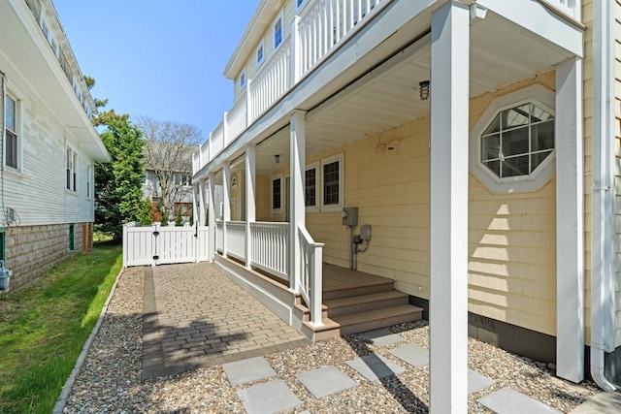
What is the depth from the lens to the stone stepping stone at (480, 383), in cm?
303.3
